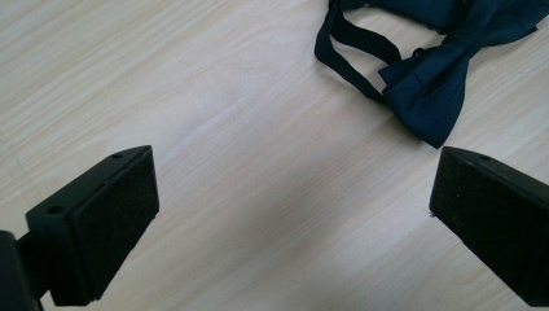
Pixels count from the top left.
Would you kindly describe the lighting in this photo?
Fairly soft and slightly dim.
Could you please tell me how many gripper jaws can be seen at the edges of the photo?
There are two gripper jaws in view.
How far from the camera would you say the spot at <386, 266> is in inches? Digits only.
6.2
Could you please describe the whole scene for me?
The photo looks down at a pale wood-grain surface, with a black gripper jaw on each side. Near the top right lies a dark navy fabric item that looks like a bow tie with a strap, partly cut off by the edge of the photo. The rest of the surface is clear.
